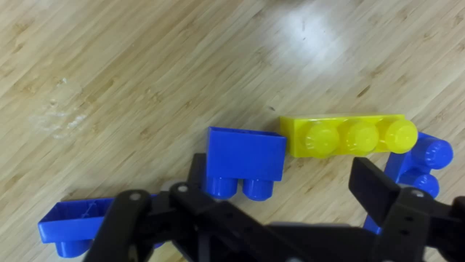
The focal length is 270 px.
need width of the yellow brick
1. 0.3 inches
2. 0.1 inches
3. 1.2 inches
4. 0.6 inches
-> 3.
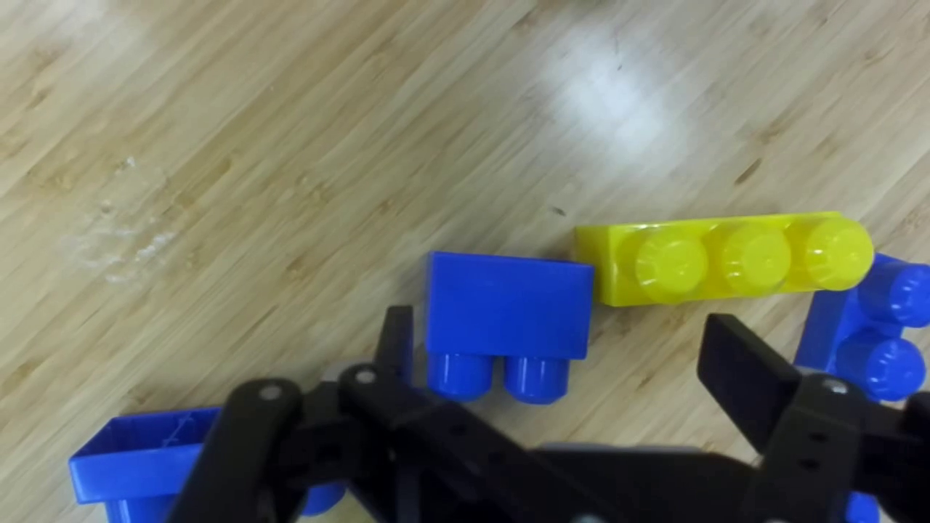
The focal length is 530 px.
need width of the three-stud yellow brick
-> 1.2 inches.
